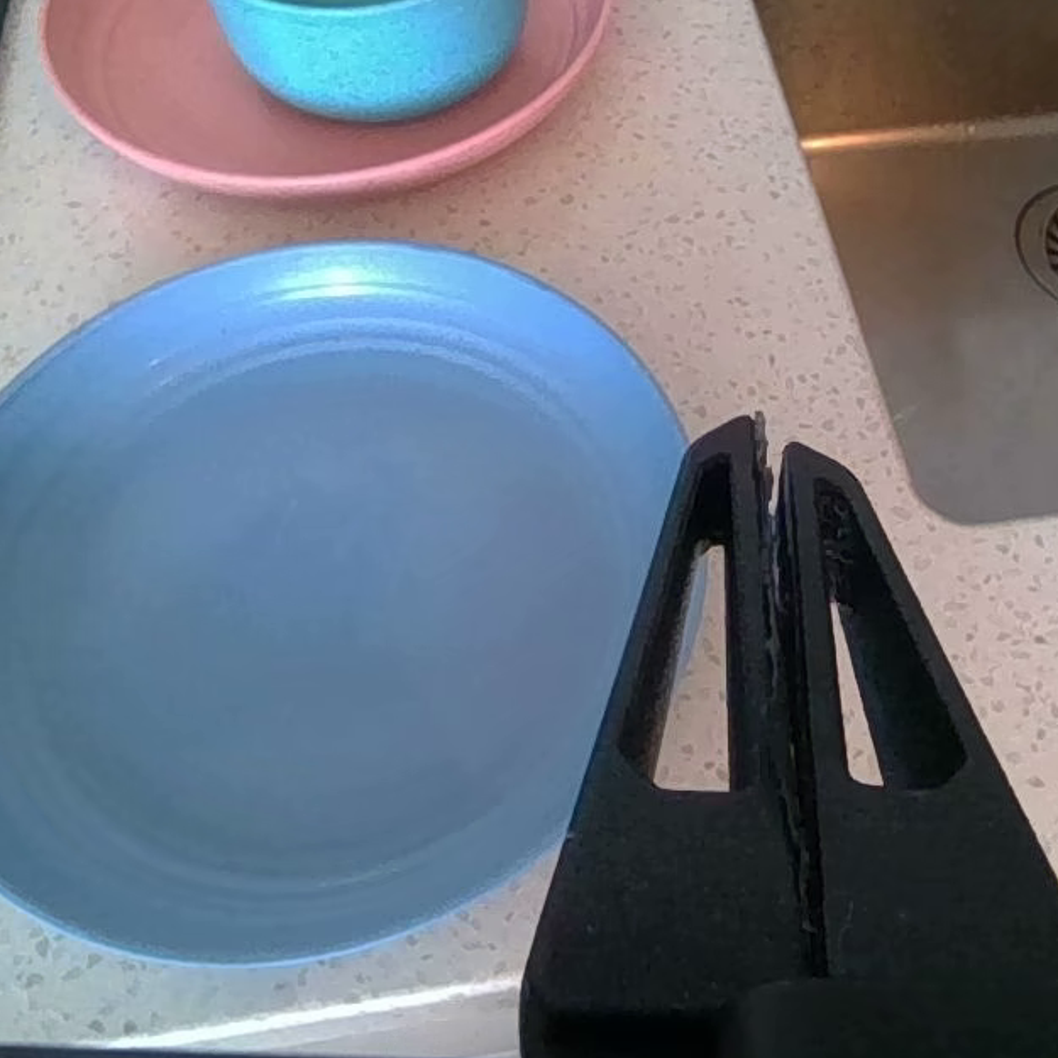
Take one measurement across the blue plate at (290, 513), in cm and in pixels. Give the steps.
Physical span: about 19.2 cm
Opposite edges: (151, 955), (377, 242)
Span in pixels = sqrt((377 - 151)^2 + (955 - 242)^2) = 748 px
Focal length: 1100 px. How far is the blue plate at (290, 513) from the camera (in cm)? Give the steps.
Distance = focal length * physical span / span in pixels = 1100 * 19.2 / 748 = 28.2 cm
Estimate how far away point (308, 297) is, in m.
0.32
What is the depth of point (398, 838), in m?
0.25
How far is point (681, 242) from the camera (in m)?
0.36
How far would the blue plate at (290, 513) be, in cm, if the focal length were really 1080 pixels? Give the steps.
Distance = focal length * physical span / span in pixels = 1080 * 19.2 / 748 = 27.7 cm
